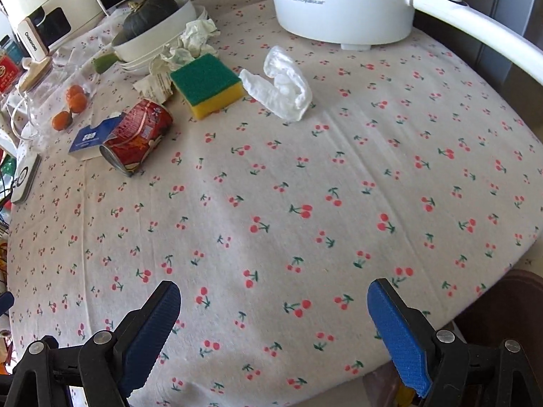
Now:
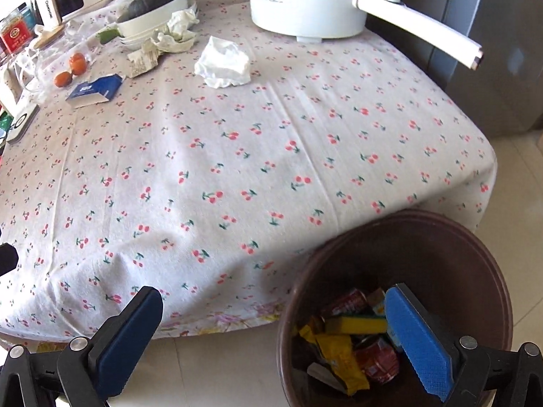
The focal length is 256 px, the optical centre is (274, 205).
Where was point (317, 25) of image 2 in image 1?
[366, 30]
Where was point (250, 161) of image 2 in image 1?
[337, 251]
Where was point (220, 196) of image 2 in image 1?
[307, 307]
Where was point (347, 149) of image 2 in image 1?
[443, 216]
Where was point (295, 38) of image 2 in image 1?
[339, 46]
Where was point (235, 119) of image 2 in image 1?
[301, 182]
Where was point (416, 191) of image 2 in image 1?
[512, 259]
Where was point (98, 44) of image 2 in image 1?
[95, 73]
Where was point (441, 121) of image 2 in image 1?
[520, 153]
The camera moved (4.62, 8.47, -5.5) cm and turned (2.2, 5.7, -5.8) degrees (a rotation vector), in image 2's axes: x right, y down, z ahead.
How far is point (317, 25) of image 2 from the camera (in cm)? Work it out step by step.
Same point in image 1: (366, 30)
Lens distortion: too large to triangulate
Estimated depth ≈ 33.5 cm
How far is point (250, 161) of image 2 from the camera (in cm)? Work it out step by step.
Same point in image 1: (337, 251)
Lens distortion: small
With the camera's turn undone = (337, 251) rotated by (-2.2, -5.7, 5.8) degrees = (306, 265)
Parallax in y = 265 - 161 = 104 px
Pixels from centre = 265 - 205 = 60 px
Depth = (focal length × move down - pixels from centre × move ahead) / parallax = (256 × 8.47 - 60 × (-5.5)) / 104 = (2168.32 - (-330)) / 104 = 2498.32 / 104 = 24.0 cm
